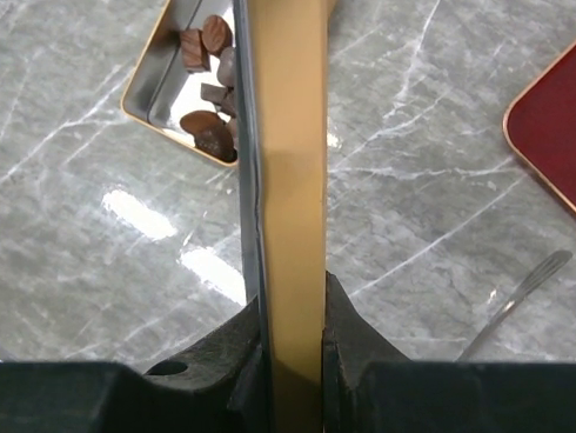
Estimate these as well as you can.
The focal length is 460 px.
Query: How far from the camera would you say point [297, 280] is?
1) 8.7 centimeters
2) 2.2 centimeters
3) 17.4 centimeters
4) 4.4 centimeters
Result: 1
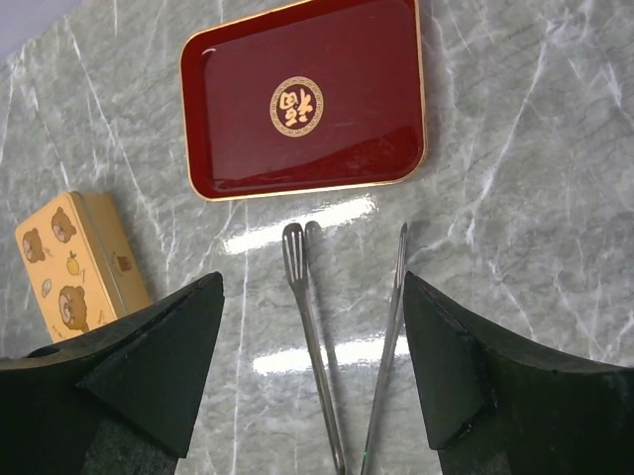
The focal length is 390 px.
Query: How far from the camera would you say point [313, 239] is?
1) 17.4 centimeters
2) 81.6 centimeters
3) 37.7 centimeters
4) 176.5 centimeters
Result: 3
